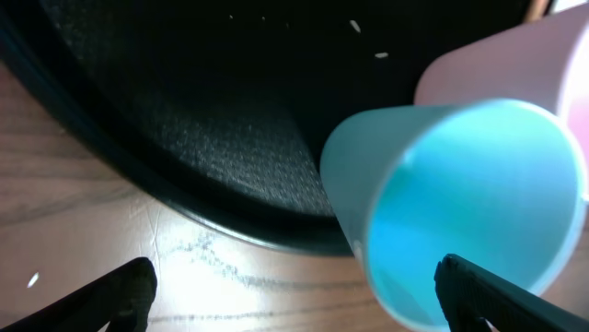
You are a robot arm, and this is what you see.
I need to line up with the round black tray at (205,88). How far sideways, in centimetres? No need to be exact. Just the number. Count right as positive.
-4

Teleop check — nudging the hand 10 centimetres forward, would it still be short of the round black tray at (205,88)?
No

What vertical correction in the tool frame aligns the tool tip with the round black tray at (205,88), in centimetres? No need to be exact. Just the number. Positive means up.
4

